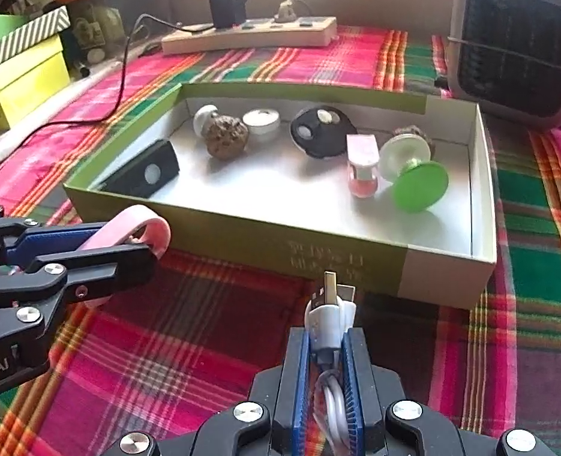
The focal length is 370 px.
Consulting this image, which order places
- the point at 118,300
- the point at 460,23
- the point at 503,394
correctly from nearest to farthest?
the point at 503,394 < the point at 118,300 < the point at 460,23

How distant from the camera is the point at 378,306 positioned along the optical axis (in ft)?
0.536

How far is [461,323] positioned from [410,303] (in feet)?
0.086

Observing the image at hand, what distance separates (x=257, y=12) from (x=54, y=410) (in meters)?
0.676

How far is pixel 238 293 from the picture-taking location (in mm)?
179

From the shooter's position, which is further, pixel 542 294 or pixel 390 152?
pixel 390 152

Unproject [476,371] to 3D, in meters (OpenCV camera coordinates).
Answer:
(0.082, 0.061, 0.132)

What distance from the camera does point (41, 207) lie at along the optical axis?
263 mm

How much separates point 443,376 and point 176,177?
0.686 ft

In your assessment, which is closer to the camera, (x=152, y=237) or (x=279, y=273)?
(x=152, y=237)

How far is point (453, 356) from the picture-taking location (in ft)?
0.458

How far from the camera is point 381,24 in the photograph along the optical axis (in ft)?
1.753

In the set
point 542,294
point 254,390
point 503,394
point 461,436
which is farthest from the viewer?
point 542,294

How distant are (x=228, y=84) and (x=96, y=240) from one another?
0.623 ft

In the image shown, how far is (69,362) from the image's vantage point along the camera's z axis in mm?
160

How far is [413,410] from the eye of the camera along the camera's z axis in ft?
0.241

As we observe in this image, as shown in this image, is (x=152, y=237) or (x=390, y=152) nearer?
(x=152, y=237)

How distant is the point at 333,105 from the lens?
0.866ft

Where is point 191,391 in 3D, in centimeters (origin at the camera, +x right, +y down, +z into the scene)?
(-4.0, 6.9, 14.5)

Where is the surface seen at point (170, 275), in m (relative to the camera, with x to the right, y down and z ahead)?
(-0.060, 0.025, 0.193)

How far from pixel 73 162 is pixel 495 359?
0.356m

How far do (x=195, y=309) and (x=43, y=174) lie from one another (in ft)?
0.797

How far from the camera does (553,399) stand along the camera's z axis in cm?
11.4
